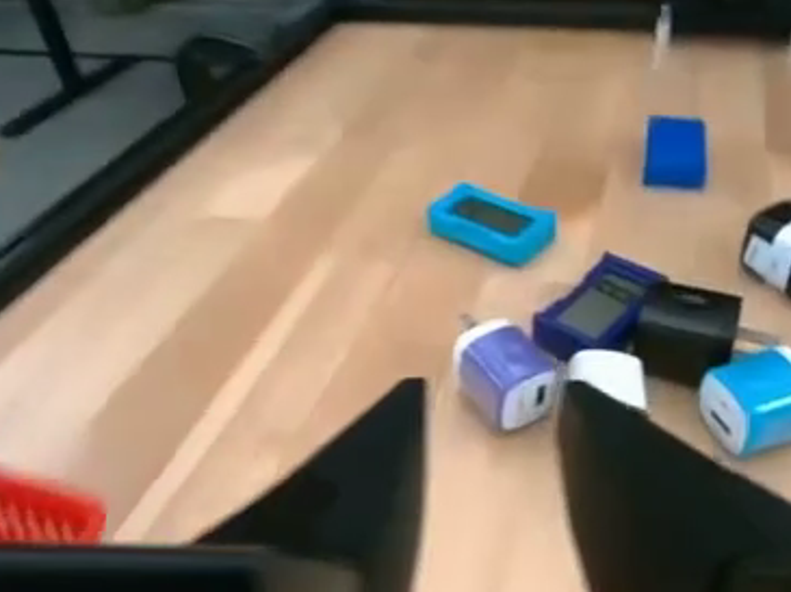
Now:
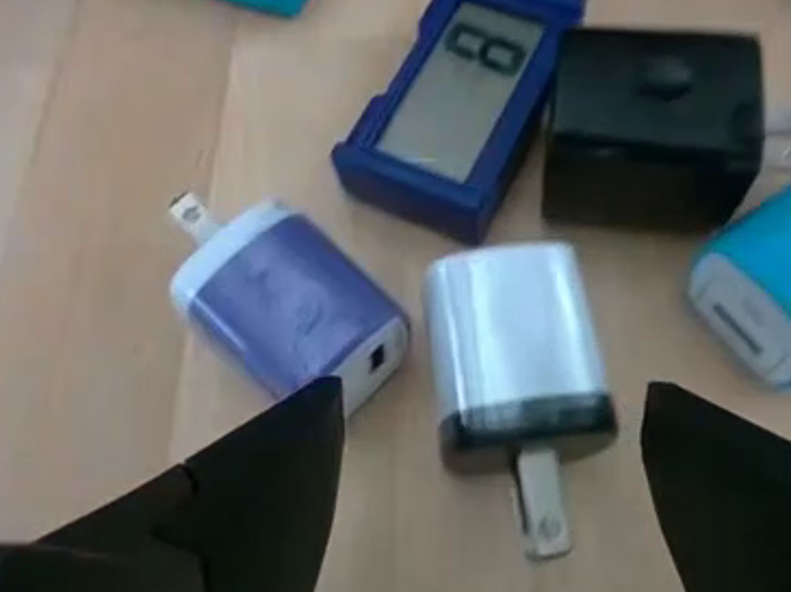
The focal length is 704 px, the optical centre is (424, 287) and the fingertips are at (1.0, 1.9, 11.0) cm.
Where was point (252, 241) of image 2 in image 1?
[494, 330]
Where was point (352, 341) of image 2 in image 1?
[533, 372]
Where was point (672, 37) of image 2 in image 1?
[700, 290]
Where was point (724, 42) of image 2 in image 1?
[725, 296]
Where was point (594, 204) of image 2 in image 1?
[657, 359]
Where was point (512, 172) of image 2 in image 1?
[619, 344]
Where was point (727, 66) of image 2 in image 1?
[724, 304]
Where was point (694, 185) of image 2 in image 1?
[704, 352]
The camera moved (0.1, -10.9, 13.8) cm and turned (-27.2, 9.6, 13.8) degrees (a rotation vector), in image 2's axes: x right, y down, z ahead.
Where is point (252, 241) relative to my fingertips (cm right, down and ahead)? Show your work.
Match in image 1: (494, 330)
Lens distortion: small
Corrected for the turn = (494, 330) rotated by (27.2, -9.6, -13.8) degrees = (341, -24)
Parallax in y = -24 − 241 = -265 px
Pixels from centre = -24 − 287 = -311 px
Depth = (focal length × move down − pixels from centre × move ahead) ÷ parallax = (704 × (-10.9) − (-311) × 13.8) ÷ (-265) = (-7673.6 − (-4291.8)) ÷ (-265) = -3381.8 ÷ (-265) = 12.8 cm
Right of the camera = (x − centre x) × depth ÷ focal length = (252 − 424) × 12.8 ÷ 704 = -3.1 cm
Down from the camera = (y − centre y) × depth ÷ focal length = (241 − 287) × 12.8 ÷ 704 = -0.8 cm
From the fingertips = (right, down, depth) − fingertips = (-3.1, -0.8, 12.8) − (1.0, 1.9, 11.0) = (-4.1, -2.7, 1.8) cm
Between the fingers? no
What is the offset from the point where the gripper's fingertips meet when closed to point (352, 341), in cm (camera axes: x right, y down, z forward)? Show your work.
Match in image 1: (533, 372)
Lens distortion: small
Corrected for the turn = (533, 372) rotated by (27.2, -9.6, -13.8) degrees = (392, 14)
Parallax in y = 14 − 341 = -327 px
Pixels from centre = 14 − 287 = -273 px
Depth = (focal length × move down − pixels from centre × move ahead) ÷ parallax = (704 × (-10.9) − (-273) × 13.8) ÷ (-327) = (-7673.6 − (-3767.4)) ÷ (-327) = -3906.2 ÷ (-327) = 11.9 cm
Right of the camera = (x − centre x) × depth ÷ focal length = (352 − 424) × 11.9 ÷ 704 = -1.2 cm
Down from the camera = (y − centre y) × depth ÷ focal length = (341 − 287) × 11.9 ÷ 704 = 0.9 cm
From the fingertips = (right, down, depth) − fingertips = (-1.2, 0.9, 11.9) − (1.0, 1.9, 11.0) = (-2.2, -1.0, 0.9) cm
Between the fingers? maybe
